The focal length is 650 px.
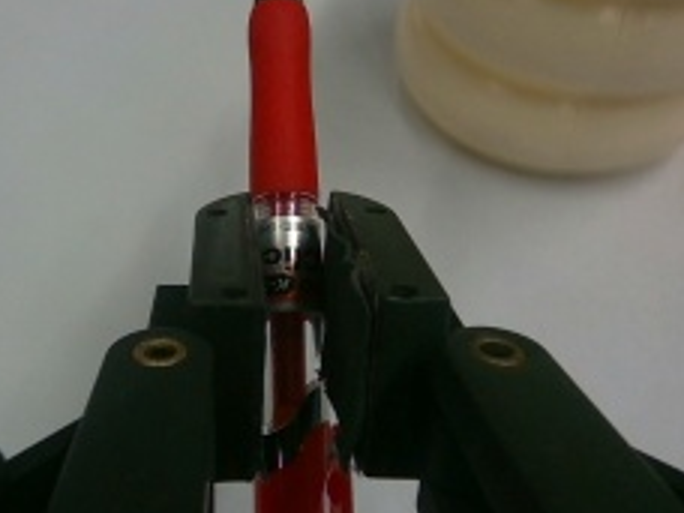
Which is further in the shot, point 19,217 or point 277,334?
point 19,217

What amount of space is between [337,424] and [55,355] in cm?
12.5

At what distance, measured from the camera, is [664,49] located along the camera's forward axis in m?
0.17

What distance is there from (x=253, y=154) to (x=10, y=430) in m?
0.12

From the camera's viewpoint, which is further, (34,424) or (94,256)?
(94,256)

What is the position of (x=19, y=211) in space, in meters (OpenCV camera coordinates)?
(-0.108, -0.015, 0.204)

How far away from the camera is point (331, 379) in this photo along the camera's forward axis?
0.284 feet

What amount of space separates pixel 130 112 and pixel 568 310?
6.22 inches

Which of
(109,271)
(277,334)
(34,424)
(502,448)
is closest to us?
(502,448)

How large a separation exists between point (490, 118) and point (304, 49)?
11.0cm

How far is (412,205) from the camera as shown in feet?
0.69

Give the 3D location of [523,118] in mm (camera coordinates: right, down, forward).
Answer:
(50, -39, 195)

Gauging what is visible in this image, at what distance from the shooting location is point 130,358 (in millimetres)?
67

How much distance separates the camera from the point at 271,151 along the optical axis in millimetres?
94

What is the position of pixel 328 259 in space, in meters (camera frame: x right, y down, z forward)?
(-0.002, 0.000, 0.092)

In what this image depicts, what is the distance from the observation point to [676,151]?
8.86 inches

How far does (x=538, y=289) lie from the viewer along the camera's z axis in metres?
0.20

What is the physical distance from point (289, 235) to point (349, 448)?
0.096 feet

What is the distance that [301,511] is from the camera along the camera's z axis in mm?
82

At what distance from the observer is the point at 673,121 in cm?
19.6

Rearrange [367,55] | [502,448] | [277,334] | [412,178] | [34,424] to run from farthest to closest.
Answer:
[367,55], [412,178], [34,424], [277,334], [502,448]

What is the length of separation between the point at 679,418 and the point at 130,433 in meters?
0.16

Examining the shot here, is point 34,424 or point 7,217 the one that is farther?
point 7,217
